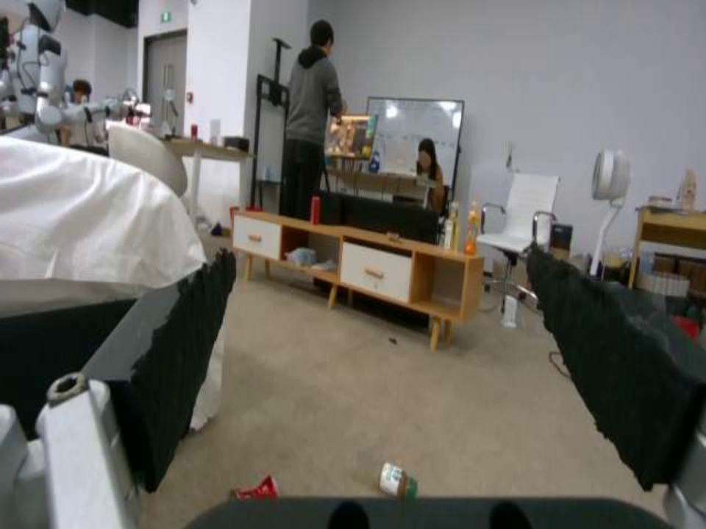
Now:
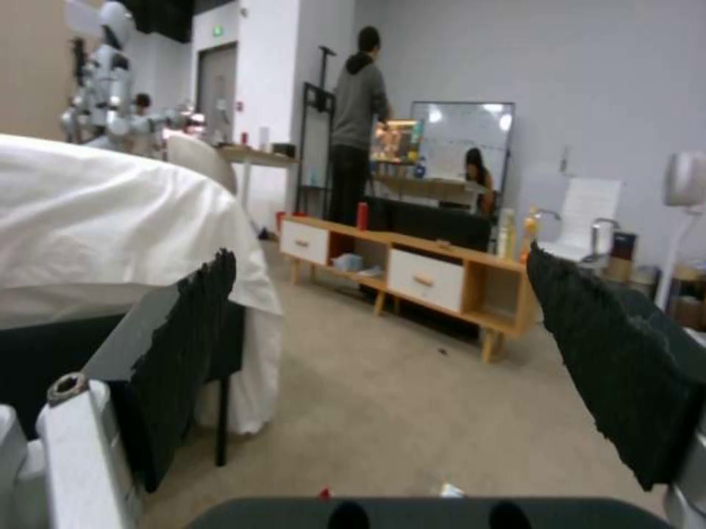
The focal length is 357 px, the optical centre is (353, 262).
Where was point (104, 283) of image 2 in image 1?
[22, 279]
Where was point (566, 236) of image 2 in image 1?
[510, 228]
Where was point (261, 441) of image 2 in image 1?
[205, 435]
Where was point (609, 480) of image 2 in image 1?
[542, 452]
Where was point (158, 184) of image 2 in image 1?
[84, 176]
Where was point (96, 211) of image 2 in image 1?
[10, 203]
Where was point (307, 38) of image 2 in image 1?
[260, 29]
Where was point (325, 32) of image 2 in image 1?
[279, 24]
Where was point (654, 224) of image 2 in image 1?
[587, 216]
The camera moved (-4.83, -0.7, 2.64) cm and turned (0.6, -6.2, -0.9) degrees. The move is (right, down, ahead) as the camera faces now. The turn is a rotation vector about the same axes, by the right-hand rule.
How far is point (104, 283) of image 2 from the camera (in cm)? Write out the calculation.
Match in image 1: (22, 279)
Lens distortion: small
Without the rotation = (22, 279) rotated by (-0.6, 6.2, 0.9) degrees = (87, 277)
Disparity in x = 87 - 104 = -17 px
Pixels from centre = 87 - 353 = -266 px
Depth = (focal length · move right - pixels from centre · move ahead) / disparity = (357 · (-4.83) - (-266) · 2.64) / (-17) = (-1724.31 - (-702.24)) / (-17) = -1022.07 / (-17) = 60.1 cm
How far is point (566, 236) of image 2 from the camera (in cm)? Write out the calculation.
Match in image 1: (510, 228)
Lens distortion: small, but non-square pixels can throw off triangulation
Estimated depth ≈ 304.5 cm
